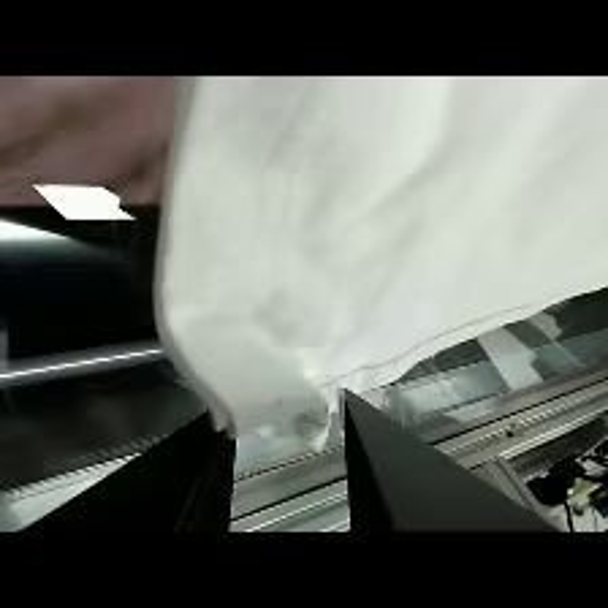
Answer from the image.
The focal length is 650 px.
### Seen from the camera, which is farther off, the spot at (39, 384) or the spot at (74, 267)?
The spot at (39, 384)

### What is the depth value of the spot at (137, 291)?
7.6 in

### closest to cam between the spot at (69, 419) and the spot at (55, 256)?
The spot at (55, 256)

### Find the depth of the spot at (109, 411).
9.4 in

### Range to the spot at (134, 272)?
7.3 in

